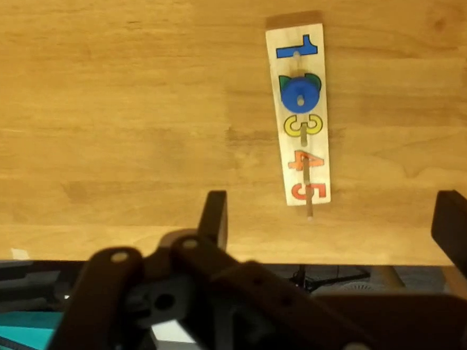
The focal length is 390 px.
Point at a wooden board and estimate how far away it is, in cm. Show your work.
Location: (321, 144)
Edges: (276, 119), (327, 116)
Span in the image = sqrt((327 - 276)^2 + (119 - 116)^2) = 51 px
True span ≈ 5.4 cm
Distance = focal length * true span / span in the image = 390 * 5.4 / 51 = 41.3 cm
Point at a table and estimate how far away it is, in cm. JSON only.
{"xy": [109, 128], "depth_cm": 44.0}
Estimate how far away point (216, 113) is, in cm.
42.3
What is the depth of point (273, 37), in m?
0.369
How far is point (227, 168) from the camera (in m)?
0.464
